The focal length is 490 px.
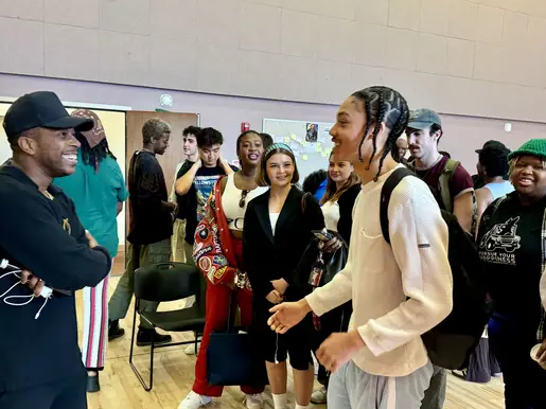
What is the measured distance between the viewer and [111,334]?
12.8 feet

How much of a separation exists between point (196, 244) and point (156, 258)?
977 mm

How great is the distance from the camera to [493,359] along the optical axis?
2904mm

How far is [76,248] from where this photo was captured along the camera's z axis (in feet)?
4.36

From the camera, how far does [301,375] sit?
8.31ft

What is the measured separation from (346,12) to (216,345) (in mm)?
6003

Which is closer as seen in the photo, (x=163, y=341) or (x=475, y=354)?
(x=475, y=354)

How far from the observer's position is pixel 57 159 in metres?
1.40

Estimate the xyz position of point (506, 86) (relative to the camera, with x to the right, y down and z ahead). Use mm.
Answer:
(3994, -2022, 8596)

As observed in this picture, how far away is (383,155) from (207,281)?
1961mm

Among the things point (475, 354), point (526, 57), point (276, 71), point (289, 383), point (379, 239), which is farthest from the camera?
point (526, 57)

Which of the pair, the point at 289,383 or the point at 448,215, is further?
the point at 289,383

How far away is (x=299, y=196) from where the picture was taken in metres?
2.54

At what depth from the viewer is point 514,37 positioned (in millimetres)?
8625

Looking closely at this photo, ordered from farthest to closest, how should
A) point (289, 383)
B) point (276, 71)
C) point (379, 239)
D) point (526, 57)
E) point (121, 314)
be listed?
1. point (526, 57)
2. point (276, 71)
3. point (121, 314)
4. point (289, 383)
5. point (379, 239)

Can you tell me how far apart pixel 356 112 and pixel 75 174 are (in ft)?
6.60

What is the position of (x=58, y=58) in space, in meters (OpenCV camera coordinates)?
(-2.47, -1.68, 5.56)

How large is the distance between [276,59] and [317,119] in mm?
1067

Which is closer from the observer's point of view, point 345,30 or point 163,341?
point 163,341

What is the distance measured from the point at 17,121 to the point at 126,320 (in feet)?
11.0

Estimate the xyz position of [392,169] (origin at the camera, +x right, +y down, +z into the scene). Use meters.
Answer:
(0.34, -0.10, 1.42)

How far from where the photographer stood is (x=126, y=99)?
6.02 m

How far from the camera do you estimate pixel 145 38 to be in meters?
6.01
